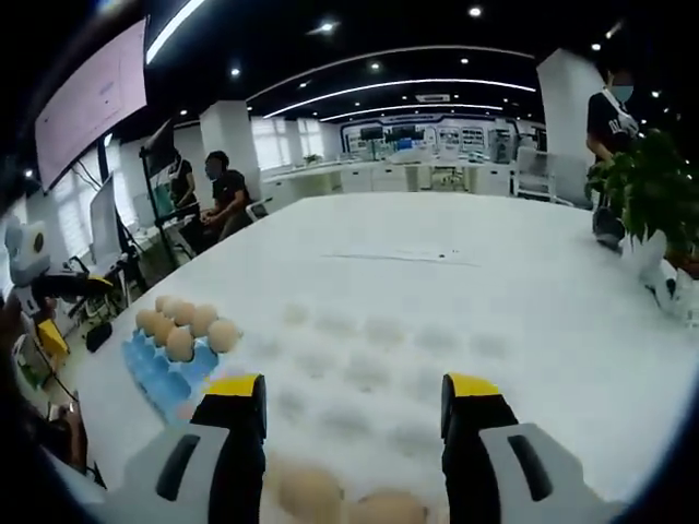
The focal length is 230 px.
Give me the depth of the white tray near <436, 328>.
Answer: Approx. 9.6 in
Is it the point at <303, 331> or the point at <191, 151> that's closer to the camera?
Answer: The point at <303, 331>
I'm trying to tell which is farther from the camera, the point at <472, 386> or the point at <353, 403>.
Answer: The point at <353, 403>
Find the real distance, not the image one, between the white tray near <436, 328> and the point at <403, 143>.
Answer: Approx. 139.0 in
